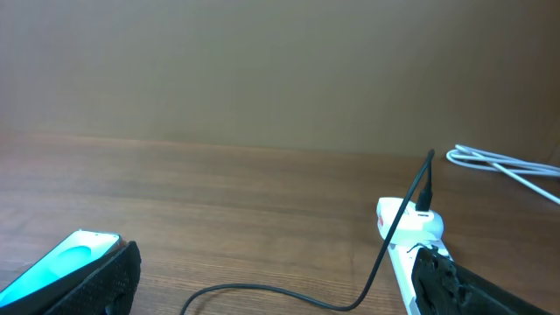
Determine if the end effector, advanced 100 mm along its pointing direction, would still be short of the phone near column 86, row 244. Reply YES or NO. YES
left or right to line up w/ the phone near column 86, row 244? Left
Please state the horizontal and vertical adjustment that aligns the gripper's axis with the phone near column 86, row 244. Left: 234 mm, down: 169 mm
